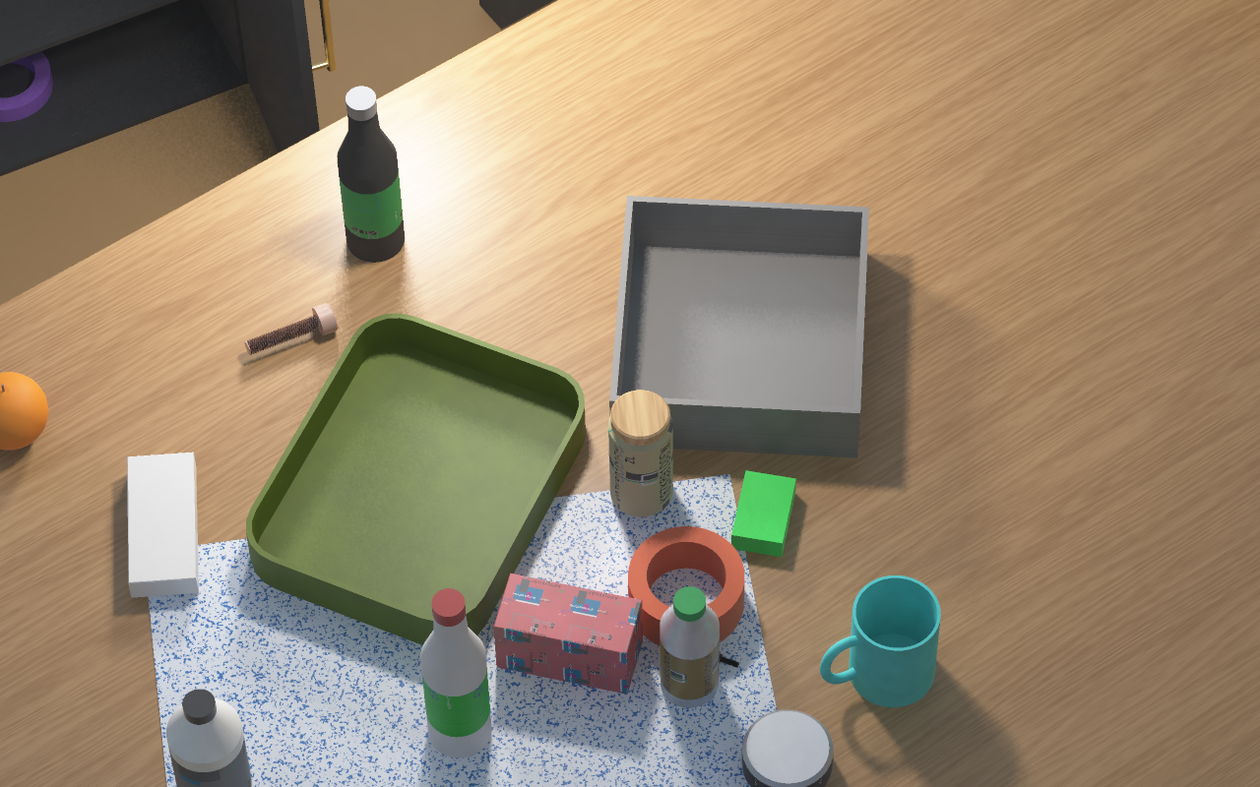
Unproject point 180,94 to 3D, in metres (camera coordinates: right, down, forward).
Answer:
(-0.570, -0.379, 5.136)

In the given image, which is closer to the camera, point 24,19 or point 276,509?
point 276,509

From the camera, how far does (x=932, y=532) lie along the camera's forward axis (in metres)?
3.936

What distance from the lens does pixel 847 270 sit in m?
4.111

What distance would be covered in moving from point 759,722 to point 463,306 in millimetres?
584

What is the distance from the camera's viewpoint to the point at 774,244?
411.3 cm

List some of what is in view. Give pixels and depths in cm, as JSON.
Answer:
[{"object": "bottle", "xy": [369, 182], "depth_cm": 401.6}]

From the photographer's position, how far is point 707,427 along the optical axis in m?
3.959

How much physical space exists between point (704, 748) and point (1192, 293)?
0.723 m

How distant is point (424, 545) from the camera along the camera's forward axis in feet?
12.889

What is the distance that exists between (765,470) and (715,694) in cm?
26.0

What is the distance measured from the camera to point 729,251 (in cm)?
412.6

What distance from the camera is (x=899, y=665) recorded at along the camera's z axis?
12.340 ft

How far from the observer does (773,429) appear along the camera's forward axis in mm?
3954

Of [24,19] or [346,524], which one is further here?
[24,19]

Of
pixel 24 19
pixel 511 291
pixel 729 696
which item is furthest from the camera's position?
pixel 24 19

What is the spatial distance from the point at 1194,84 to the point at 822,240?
0.455 m

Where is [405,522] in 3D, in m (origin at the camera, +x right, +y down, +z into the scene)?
(-0.219, 0.126, 3.943)
